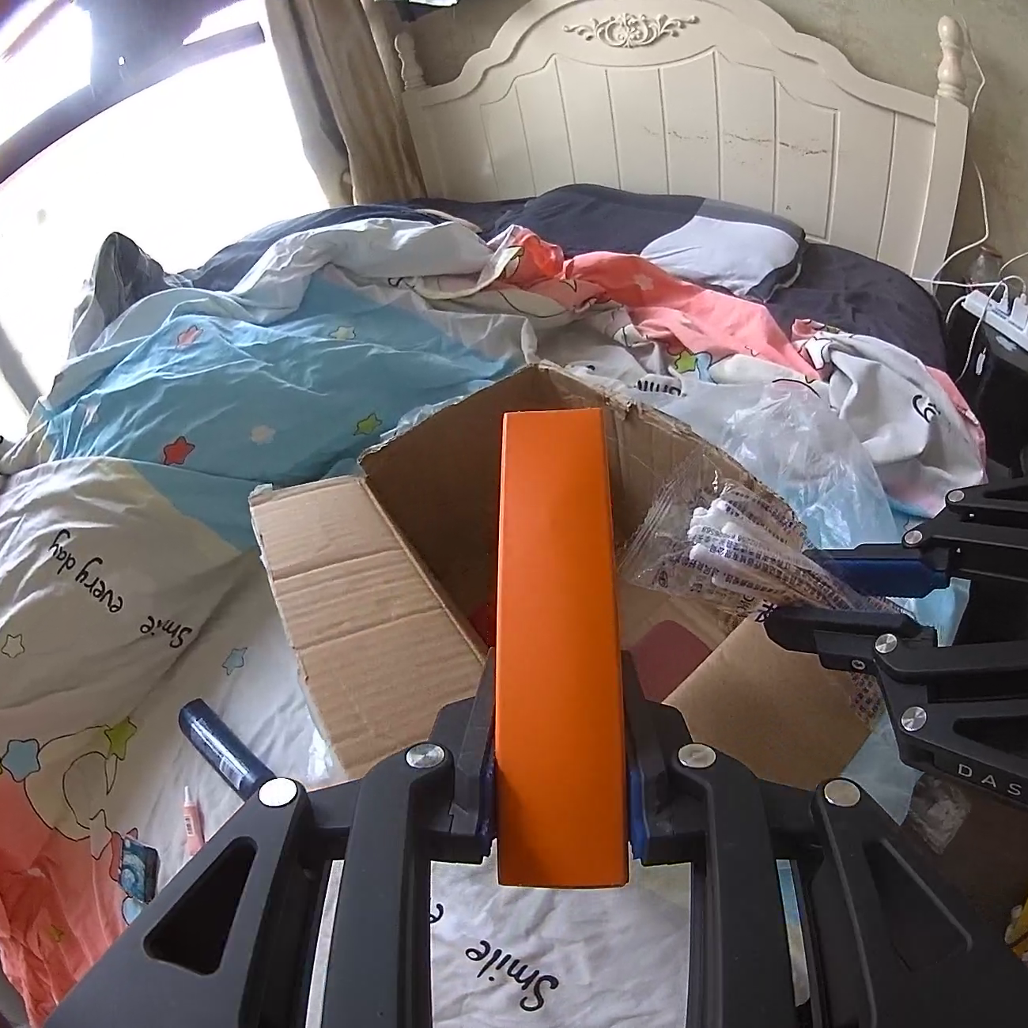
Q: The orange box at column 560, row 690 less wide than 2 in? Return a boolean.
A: true
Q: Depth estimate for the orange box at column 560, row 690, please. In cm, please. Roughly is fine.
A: 8
